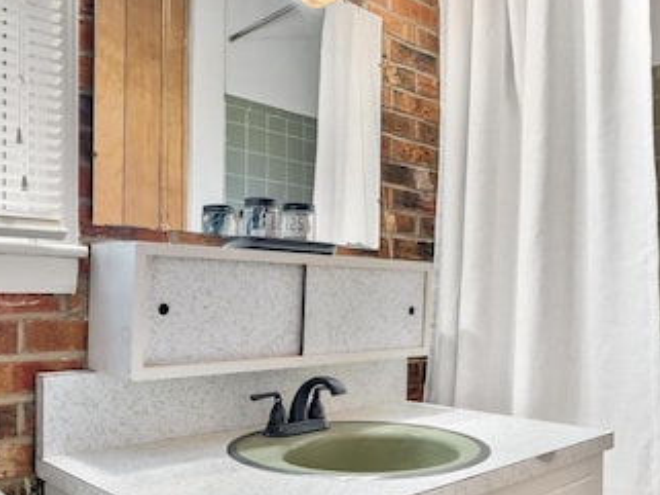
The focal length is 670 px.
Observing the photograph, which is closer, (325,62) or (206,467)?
(206,467)

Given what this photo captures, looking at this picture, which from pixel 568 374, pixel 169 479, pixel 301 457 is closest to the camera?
pixel 169 479

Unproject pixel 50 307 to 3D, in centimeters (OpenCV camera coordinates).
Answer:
(-53, 11, 125)

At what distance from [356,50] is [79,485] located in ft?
4.36

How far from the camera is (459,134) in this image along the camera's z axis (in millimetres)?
2023

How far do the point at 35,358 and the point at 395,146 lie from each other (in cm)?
119

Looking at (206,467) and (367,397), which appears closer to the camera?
(206,467)

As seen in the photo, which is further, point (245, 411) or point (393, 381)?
point (393, 381)

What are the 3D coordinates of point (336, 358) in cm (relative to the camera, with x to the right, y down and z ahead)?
(1, 25, 149)

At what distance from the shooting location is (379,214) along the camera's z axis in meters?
1.94

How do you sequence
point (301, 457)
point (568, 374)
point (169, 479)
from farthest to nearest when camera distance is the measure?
point (568, 374)
point (301, 457)
point (169, 479)

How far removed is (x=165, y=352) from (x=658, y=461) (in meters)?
1.17

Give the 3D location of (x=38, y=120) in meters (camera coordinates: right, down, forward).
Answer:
(-0.54, -0.23, 1.26)

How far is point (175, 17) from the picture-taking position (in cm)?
146

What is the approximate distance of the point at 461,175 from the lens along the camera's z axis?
6.60 feet

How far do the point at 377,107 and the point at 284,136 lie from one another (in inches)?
15.6

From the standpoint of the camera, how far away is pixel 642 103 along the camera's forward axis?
1.64 meters

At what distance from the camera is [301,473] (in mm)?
1096

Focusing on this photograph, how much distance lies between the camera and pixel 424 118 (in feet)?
6.95

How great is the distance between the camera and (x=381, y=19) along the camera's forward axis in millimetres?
1976

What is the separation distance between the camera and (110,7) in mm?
1356

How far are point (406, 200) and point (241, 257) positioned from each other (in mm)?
866

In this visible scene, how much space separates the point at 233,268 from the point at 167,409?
0.32 m
